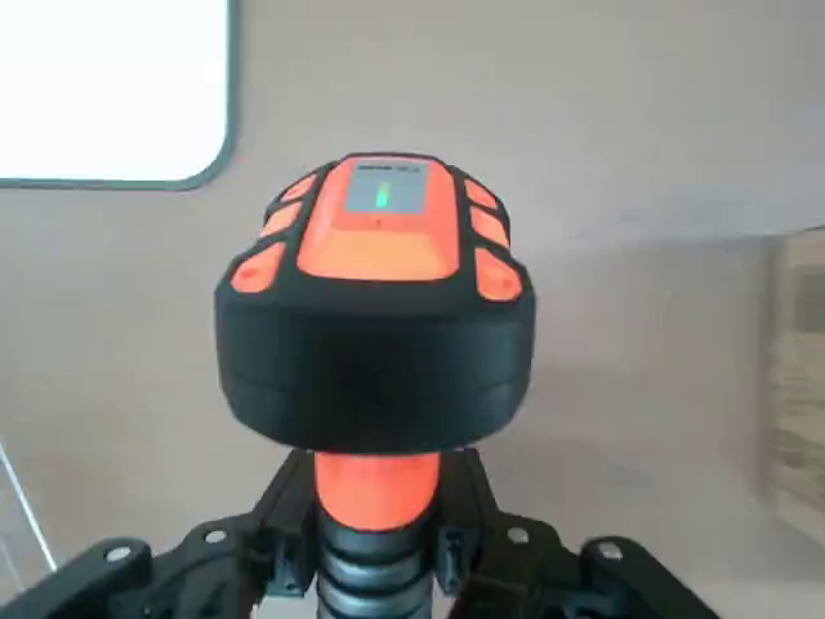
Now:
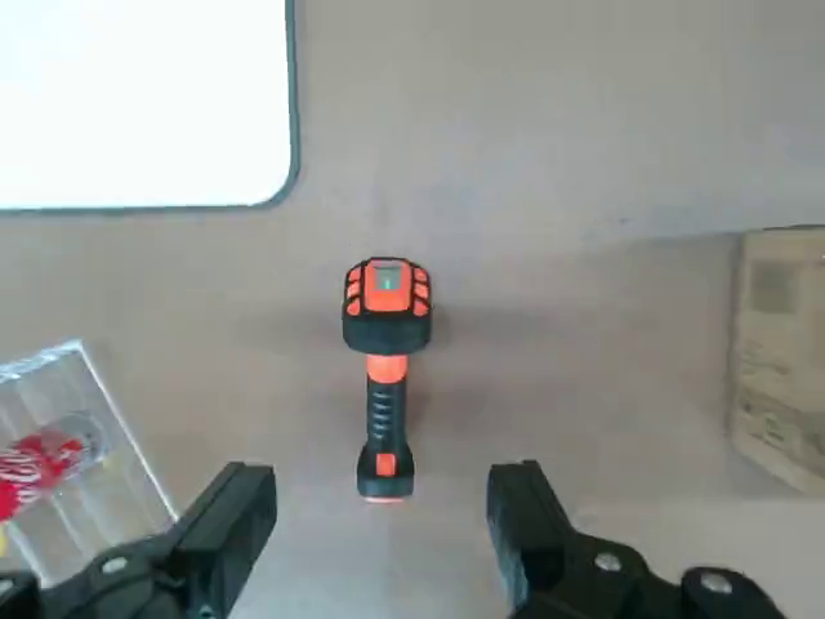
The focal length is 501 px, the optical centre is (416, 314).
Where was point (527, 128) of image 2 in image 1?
[510, 102]
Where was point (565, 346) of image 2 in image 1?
[554, 373]
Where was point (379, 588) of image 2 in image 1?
out of view
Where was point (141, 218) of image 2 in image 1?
[40, 196]
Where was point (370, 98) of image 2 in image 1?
[321, 62]
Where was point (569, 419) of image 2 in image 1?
[558, 468]
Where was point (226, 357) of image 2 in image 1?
[131, 371]
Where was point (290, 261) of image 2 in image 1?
[216, 254]
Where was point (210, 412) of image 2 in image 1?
[108, 439]
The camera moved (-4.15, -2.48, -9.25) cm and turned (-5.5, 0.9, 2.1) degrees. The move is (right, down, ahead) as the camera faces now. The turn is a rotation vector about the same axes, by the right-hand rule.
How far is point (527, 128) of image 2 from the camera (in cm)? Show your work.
Same point in image 1: (510, 102)
Lens distortion: small
Corrected for the turn = (510, 102) rotated by (5.5, -0.9, -2.1) degrees = (497, 40)
Shift in y = 40 - 128 = -88 px
Pixels from centre = 40 - 314 = -274 px
Depth = (focal length × move down - pixels from centre × move ahead) / shift = (501 × (-2.48) - (-274) × (-9.25)) / (-88) = (-1242.48 - 2534.5) / (-88) = -3776.98 / (-88) = 42.9 cm
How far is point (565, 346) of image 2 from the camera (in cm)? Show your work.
Same point in image 1: (554, 373)
Lens distortion: small
Corrected for the turn = (554, 373) rotated by (5.5, -0.9, -2.1) degrees = (546, 320)
Shift in y = 320 - 346 = -26 px
Pixels from centre = 320 - 314 = 6 px
Depth = (focal length × move down - pixels from centre × move ahead) / shift = (501 × (-2.48) - 6 × (-9.25)) / (-26) = (-1242.48 - (-55.5)) / (-26) = -1186.98 / (-26) = 45.7 cm
